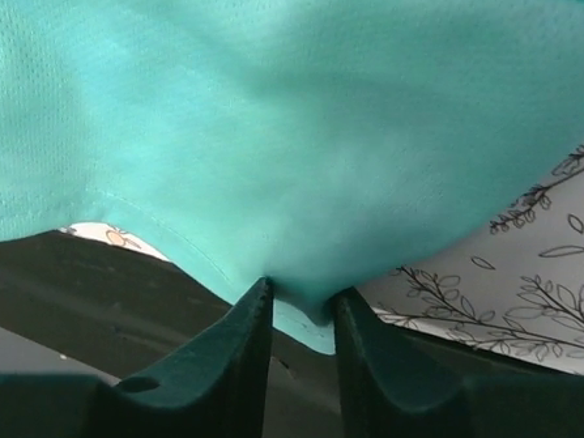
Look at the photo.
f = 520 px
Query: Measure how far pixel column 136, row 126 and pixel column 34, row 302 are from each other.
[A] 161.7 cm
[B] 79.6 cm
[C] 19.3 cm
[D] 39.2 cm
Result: [C] 19.3 cm
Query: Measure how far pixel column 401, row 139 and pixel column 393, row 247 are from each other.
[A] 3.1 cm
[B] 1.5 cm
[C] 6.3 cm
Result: [A] 3.1 cm
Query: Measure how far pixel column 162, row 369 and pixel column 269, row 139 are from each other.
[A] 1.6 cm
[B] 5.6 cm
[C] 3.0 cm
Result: [B] 5.6 cm
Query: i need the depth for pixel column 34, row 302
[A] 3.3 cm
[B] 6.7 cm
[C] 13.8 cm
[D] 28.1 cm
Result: [D] 28.1 cm
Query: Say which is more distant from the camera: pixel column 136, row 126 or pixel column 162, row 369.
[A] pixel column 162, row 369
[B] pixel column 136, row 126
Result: [B] pixel column 136, row 126
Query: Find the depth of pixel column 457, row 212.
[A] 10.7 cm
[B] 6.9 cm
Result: [A] 10.7 cm
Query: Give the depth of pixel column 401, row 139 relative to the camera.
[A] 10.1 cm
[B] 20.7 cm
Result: [A] 10.1 cm
